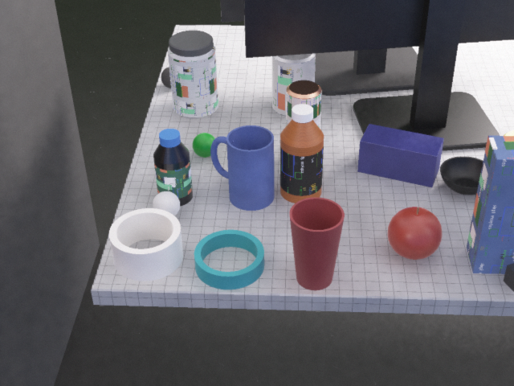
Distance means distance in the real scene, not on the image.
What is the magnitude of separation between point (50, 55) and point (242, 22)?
1.624 meters

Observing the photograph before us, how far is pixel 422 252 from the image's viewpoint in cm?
101.4

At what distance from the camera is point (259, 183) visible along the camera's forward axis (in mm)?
1112

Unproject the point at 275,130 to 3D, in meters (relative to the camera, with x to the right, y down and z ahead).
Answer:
(0.032, -0.106, 1.312)

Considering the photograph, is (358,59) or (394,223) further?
(358,59)

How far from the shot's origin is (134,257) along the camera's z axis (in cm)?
100.0

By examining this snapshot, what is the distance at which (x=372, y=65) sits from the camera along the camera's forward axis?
143.5cm

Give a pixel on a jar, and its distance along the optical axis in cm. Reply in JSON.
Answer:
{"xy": [193, 74], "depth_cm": 128.8}

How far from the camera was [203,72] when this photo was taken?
1.292 metres

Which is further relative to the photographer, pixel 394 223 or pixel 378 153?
pixel 378 153

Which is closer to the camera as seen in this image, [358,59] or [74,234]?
[358,59]

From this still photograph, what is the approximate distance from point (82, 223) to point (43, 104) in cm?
39.8

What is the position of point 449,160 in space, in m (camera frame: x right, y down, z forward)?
(0.295, -0.050, 1.185)

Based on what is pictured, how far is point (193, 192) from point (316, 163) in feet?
0.648

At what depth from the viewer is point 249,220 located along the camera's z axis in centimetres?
112.1

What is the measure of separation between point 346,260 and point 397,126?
34.0 centimetres

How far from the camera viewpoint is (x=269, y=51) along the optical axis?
1201 millimetres

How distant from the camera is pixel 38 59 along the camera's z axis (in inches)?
61.19

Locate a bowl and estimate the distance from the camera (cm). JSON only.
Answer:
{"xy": [462, 174], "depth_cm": 119.2}
